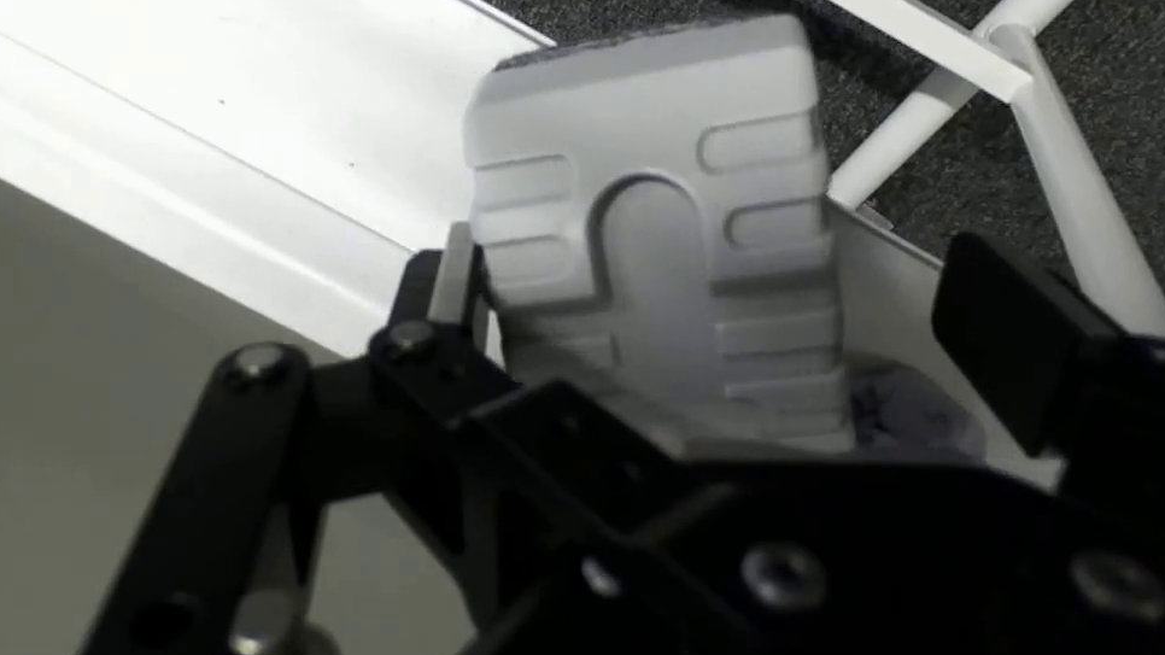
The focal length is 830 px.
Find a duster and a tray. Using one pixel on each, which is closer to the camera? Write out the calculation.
Duster: at (654, 130), depth ≈ 14.2 cm
Tray: at (281, 64), depth ≈ 19.3 cm
Compare the depths: 14.2 < 19.3
Closer: duster
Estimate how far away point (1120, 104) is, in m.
0.787
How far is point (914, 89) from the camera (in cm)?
75.0
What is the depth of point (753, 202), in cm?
14.0
